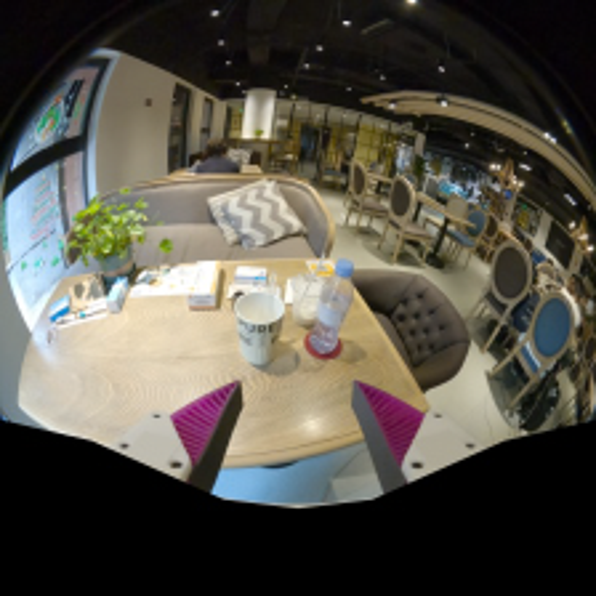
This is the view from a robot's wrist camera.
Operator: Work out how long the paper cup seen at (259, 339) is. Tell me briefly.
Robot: The longest measurement of the paper cup seen at (259, 339) is around 0.137 metres.
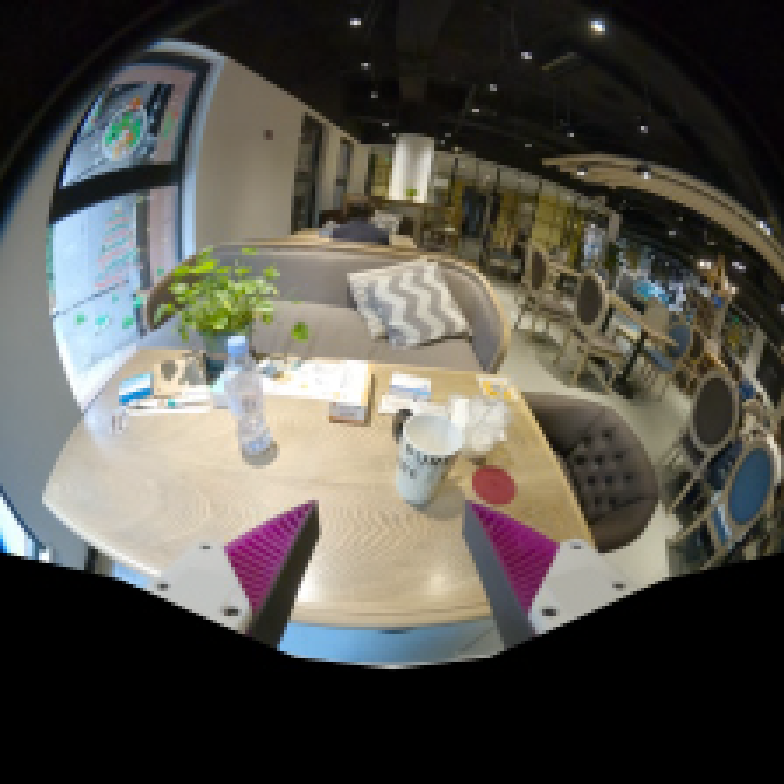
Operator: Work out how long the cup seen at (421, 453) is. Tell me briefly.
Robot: The longest measurement of the cup seen at (421, 453) is around 0.133 metres.
